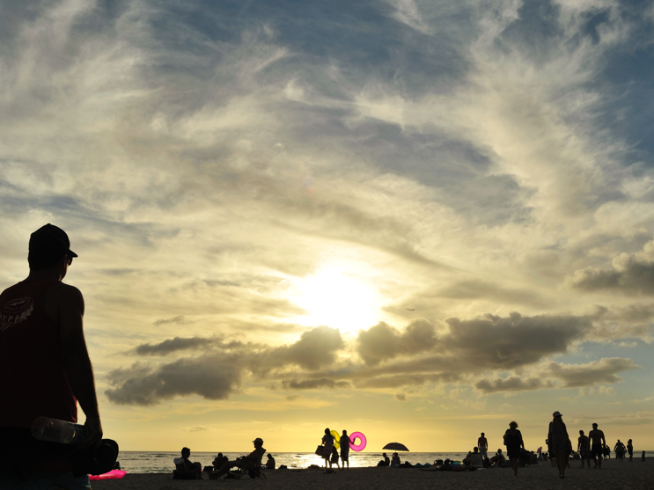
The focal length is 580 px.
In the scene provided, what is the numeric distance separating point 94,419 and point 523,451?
1211 inches

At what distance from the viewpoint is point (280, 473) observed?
25533mm

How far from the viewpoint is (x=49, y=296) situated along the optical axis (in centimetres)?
285

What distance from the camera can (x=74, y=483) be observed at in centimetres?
269

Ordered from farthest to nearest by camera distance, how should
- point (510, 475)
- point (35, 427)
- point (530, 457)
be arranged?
point (530, 457) > point (510, 475) > point (35, 427)

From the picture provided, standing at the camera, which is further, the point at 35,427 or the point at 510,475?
the point at 510,475

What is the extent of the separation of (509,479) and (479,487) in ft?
12.2

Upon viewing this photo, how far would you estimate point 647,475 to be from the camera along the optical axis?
60.4ft

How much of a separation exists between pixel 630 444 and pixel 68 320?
49007 millimetres

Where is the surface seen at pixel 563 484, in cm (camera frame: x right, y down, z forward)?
(623, 630, 1544)

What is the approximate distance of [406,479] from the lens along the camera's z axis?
20.1 meters

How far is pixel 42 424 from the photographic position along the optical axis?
2547mm

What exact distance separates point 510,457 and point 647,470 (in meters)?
8.05

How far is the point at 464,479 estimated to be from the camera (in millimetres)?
20265

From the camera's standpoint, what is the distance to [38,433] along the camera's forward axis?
8.29 feet

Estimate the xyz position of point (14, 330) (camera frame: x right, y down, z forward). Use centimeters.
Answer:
(-150, 41, 280)

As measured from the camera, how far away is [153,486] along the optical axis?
16695 millimetres

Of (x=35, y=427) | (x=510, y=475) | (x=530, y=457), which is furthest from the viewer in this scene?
(x=530, y=457)

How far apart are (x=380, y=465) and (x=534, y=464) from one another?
8.49 meters

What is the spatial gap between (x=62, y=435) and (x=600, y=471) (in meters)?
26.1

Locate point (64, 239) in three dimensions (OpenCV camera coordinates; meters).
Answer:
(-1.41, -0.03, 3.14)

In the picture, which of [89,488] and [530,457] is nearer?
[89,488]

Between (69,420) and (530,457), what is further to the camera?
(530,457)
